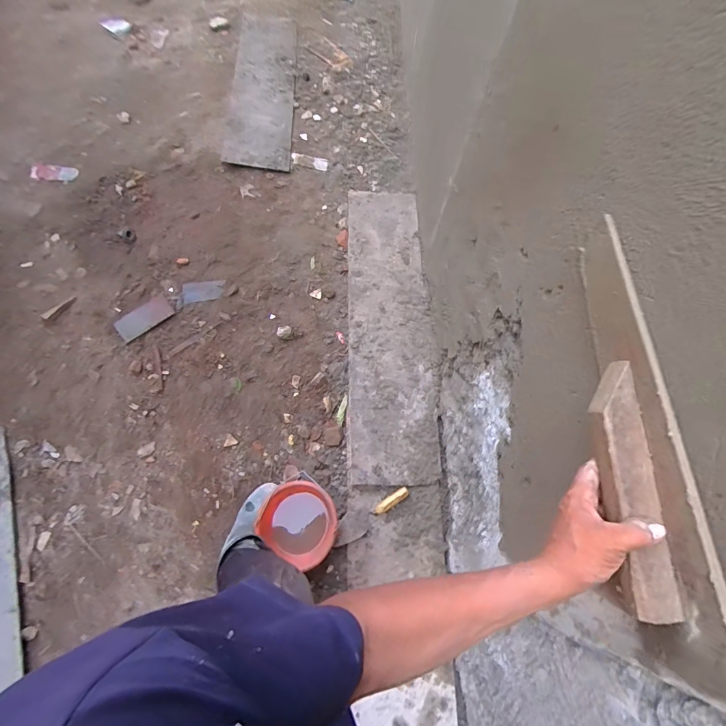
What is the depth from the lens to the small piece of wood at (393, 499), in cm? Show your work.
Opposite edges: (374, 514), (407, 488)
Real size across the line of sight ≈ 13.7 cm
Size in pixels = √((407 - 374)² + (514 - 488)²) = 42 px
Focal length ≈ 380 px
Distance = focal length · real size / size in pixels = 380 · 13.7 / 42 = 124.0 cm
